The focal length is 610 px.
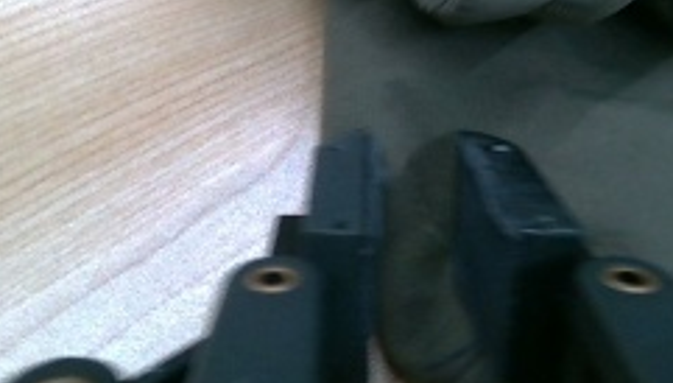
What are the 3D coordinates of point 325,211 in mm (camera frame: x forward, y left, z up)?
(80, 1, -2)

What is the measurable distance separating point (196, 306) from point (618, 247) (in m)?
0.072

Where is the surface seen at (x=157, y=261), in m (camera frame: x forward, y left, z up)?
(0.109, 0.031, -0.012)

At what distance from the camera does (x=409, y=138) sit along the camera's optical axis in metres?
0.105

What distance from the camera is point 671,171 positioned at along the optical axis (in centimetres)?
11.1

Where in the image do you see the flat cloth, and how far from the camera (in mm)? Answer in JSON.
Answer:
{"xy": [607, 96], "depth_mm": 119}

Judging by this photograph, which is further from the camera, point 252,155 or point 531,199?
point 252,155

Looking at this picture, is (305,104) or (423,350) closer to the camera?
(423,350)

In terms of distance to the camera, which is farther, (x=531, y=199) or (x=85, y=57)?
(x=85, y=57)

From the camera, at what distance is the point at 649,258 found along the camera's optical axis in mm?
100

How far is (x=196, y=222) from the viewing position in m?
0.112

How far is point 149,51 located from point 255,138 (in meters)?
0.030

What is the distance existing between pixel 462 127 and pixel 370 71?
0.020 meters

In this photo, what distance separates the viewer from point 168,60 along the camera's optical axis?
0.411 feet

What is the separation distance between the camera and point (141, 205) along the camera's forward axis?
4.42 inches

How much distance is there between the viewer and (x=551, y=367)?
77 mm

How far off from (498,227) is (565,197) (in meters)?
0.033

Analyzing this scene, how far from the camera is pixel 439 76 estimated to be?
11.4cm
